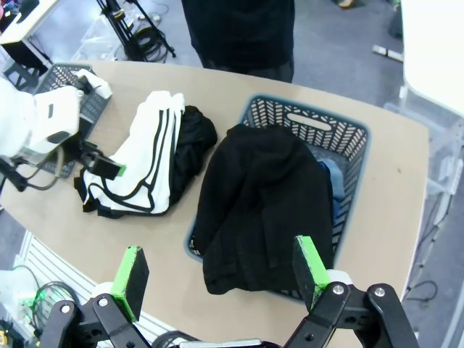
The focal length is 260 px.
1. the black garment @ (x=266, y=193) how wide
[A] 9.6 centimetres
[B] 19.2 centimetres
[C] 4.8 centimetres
[B]
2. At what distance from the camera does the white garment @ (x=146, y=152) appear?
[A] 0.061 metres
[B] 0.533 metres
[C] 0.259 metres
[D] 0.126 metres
[B]
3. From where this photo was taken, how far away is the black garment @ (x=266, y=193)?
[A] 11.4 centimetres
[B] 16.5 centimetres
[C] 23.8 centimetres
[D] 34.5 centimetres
[D]
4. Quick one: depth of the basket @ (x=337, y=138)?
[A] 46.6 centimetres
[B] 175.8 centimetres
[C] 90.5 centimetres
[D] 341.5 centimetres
[A]
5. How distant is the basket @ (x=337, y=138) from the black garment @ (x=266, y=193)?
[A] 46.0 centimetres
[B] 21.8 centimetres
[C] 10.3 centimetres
[B]
